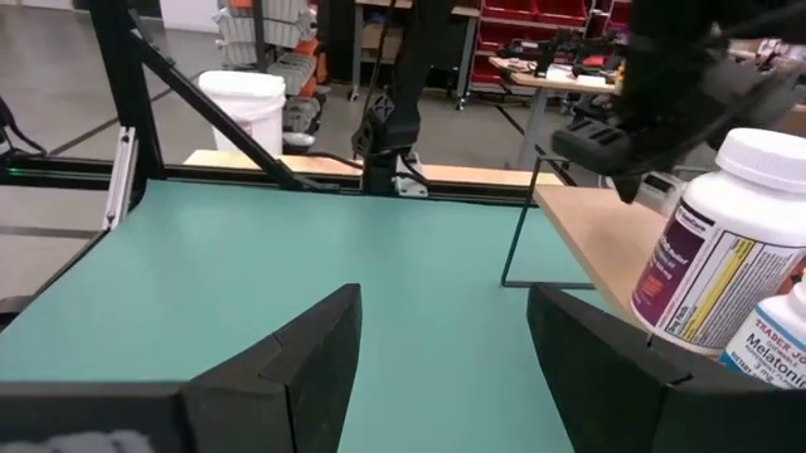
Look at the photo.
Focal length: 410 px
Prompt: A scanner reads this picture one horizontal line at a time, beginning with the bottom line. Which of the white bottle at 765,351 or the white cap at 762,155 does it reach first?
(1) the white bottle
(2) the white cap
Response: 1

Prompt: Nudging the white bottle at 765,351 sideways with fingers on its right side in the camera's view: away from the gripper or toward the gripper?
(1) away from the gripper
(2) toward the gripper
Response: 2

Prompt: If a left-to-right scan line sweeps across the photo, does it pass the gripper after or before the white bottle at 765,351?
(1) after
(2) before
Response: 2

